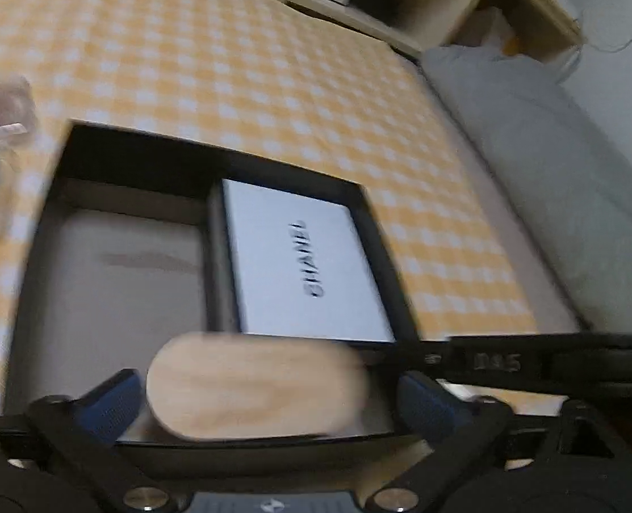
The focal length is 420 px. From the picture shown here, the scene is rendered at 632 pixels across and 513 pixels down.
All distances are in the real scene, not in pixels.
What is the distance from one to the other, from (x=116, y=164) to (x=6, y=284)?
0.318 feet

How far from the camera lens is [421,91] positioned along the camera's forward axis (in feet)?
2.217

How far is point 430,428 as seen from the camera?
0.389ft

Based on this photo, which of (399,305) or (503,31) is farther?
(503,31)

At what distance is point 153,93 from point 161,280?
20.1cm

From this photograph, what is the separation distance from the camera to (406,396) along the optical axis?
0.135 meters

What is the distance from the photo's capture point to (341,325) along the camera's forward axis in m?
0.226

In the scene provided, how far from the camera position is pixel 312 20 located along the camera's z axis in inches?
24.57

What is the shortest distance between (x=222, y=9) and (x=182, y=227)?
395 mm

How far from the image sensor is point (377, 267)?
26.3 cm

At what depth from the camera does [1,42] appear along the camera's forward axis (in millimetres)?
280

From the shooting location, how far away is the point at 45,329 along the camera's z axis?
7.36 inches

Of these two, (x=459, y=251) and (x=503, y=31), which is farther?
(x=503, y=31)

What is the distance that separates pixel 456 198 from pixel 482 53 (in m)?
0.412

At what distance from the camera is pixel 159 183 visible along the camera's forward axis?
0.819 ft

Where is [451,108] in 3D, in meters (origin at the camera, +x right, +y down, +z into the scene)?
(0.239, -0.258, 0.683)

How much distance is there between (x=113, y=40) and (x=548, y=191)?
0.594 meters

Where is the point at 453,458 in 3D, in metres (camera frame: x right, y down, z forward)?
(0.028, 0.039, 0.073)

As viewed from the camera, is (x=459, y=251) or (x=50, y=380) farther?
(x=459, y=251)

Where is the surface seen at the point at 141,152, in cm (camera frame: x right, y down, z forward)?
(-10.2, -6.3, 23.1)

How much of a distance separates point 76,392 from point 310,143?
12.45 inches

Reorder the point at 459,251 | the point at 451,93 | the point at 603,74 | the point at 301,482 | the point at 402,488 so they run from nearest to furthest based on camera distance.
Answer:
the point at 402,488, the point at 301,482, the point at 459,251, the point at 451,93, the point at 603,74

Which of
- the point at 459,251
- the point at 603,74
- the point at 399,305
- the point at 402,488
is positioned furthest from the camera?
the point at 603,74
